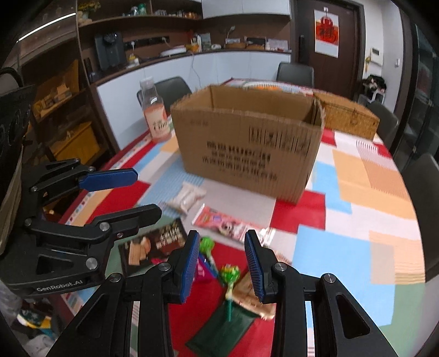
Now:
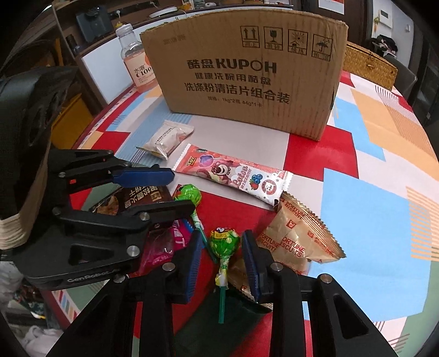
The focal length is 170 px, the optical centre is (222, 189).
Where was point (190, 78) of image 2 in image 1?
[207, 153]
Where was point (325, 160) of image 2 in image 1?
[300, 218]
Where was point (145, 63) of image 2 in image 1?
[162, 119]
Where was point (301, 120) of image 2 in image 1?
[284, 191]
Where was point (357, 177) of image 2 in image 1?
[324, 229]
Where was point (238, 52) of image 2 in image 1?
[245, 144]
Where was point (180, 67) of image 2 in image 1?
[200, 144]
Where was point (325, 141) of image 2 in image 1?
[302, 203]
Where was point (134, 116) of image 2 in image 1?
[153, 168]
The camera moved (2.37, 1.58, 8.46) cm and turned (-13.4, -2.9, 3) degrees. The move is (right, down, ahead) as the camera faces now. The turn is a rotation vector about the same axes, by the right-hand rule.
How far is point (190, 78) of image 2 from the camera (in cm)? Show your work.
Match in image 1: (207, 153)
Lens distortion: too large to triangulate
Depth by eye ≈ 17.5 cm
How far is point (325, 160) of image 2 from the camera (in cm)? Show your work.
Match in image 1: (300, 218)
Lens distortion: too large to triangulate
Depth by eye ≈ 16.9 cm
